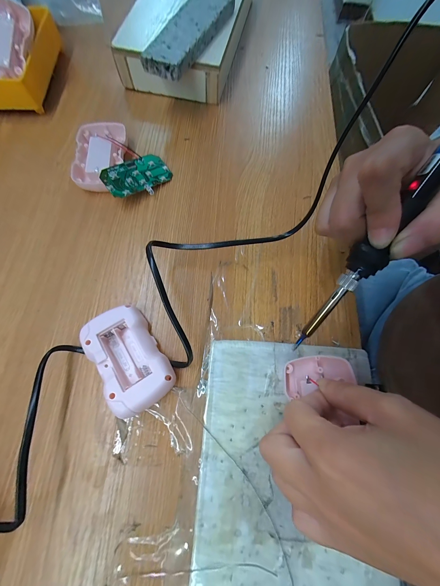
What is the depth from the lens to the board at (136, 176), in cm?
25.1
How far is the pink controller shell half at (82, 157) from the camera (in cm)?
26.3
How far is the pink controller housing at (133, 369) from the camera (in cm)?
19.0
